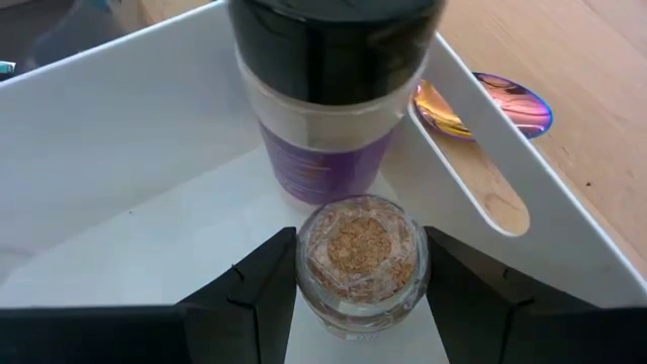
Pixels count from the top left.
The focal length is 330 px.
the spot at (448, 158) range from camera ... 6.7 in
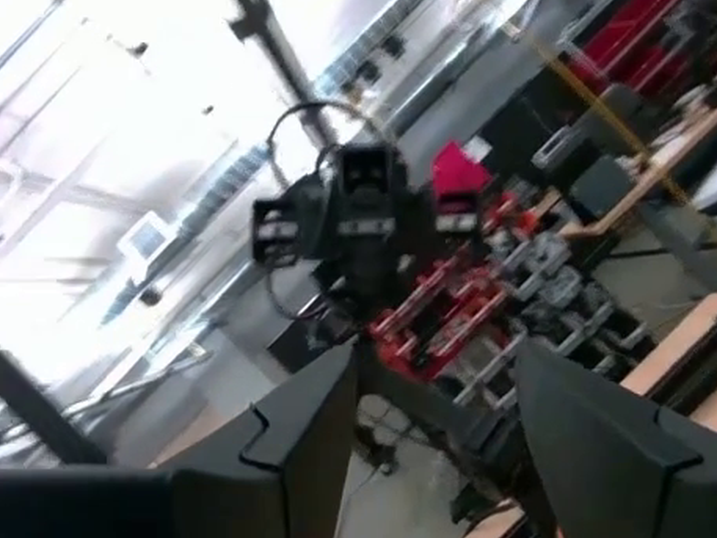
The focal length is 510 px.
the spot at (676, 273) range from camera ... 120.2 in
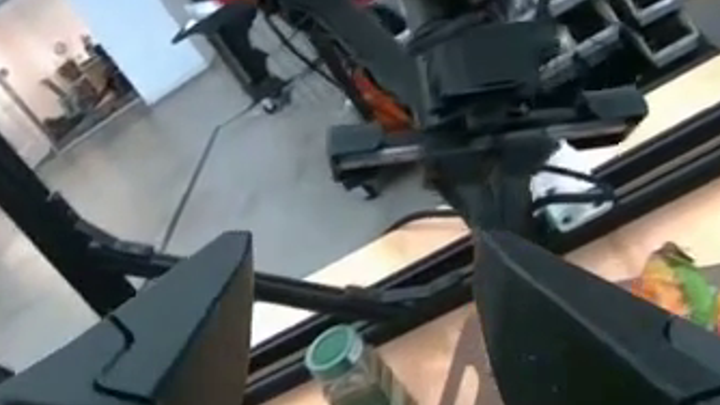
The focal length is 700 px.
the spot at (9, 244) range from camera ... 196.5 in
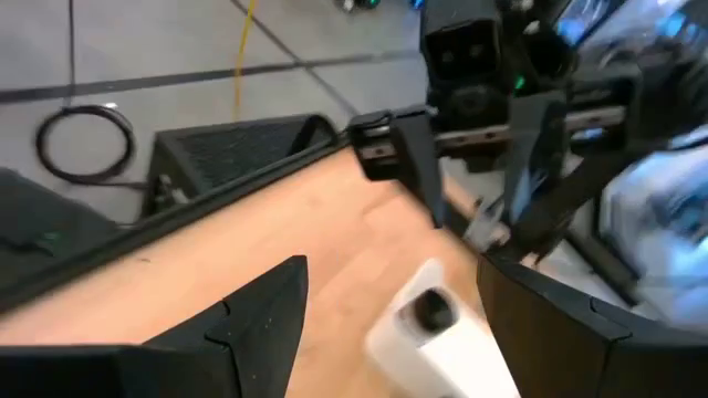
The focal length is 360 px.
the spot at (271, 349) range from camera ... 3.0 in
